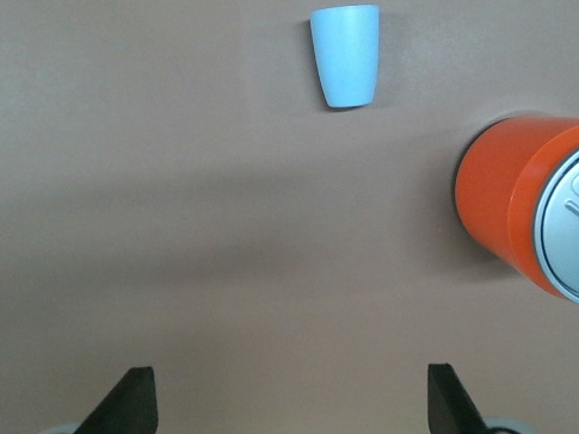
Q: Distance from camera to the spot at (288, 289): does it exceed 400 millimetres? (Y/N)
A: Y.
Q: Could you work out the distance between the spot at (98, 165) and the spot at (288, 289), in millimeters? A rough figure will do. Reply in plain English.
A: Estimated: 294 millimetres.
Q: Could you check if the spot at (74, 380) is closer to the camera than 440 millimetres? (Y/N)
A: N.
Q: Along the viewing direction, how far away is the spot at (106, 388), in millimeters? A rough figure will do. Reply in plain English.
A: 676 millimetres from the camera.
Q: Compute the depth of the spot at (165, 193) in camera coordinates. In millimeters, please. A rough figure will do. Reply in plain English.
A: Roughly 610 millimetres from the viewpoint.
